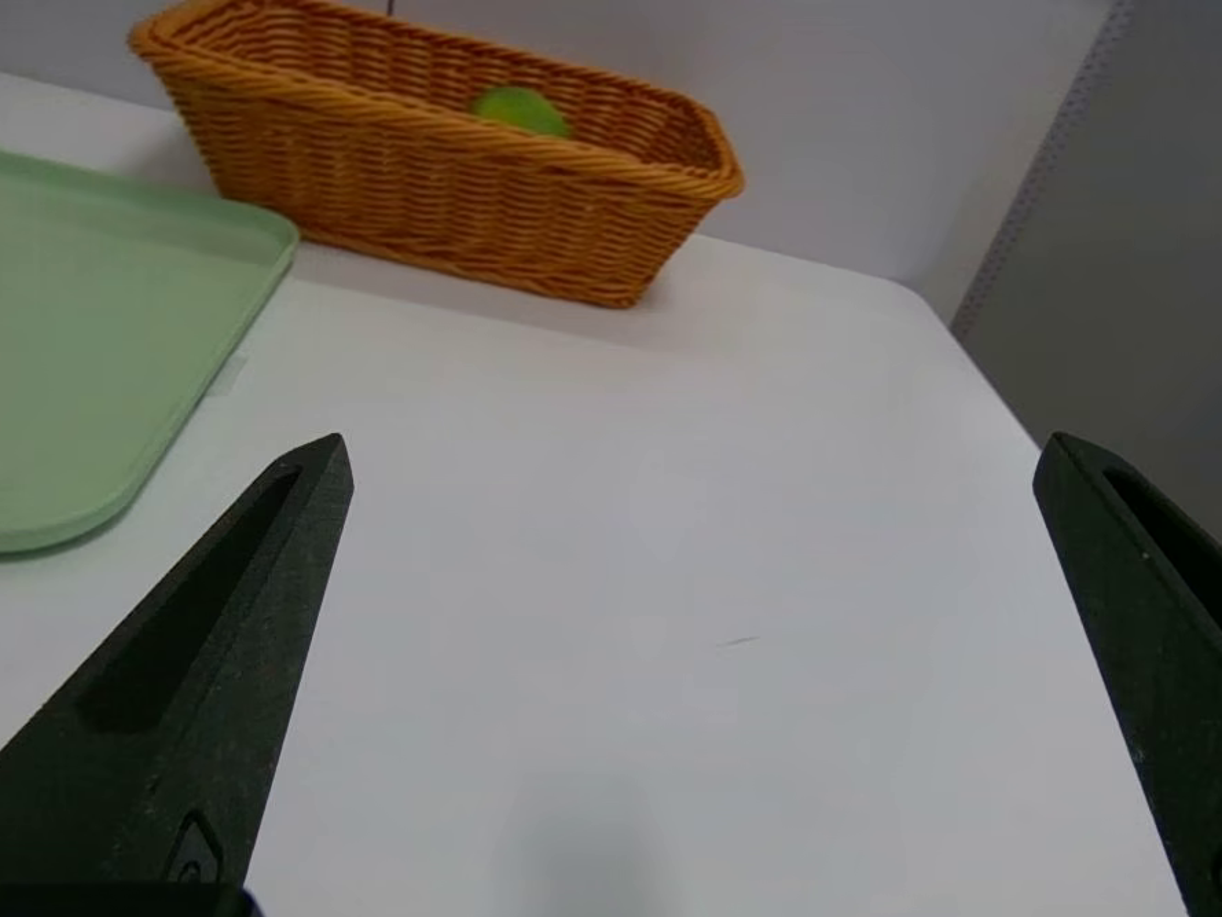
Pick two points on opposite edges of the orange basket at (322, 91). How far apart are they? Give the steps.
Physical size ≈ 25.3 cm
Edge pixels: (161, 80), (702, 217)
Size in pixels = √((702 − 161)² + (217 − 80)²) = 558 px
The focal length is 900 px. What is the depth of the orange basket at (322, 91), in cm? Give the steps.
Depth = focal length × physical size / size in pixels = 900 × 25.3 / 558 = 40.8 cm
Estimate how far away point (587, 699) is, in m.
0.258
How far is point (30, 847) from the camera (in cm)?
6.1
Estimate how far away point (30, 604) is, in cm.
23.7
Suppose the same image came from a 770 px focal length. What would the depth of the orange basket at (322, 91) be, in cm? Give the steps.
Depth = focal length × physical size / size in pixels = 770 × 25.3 / 558 = 34.9 cm
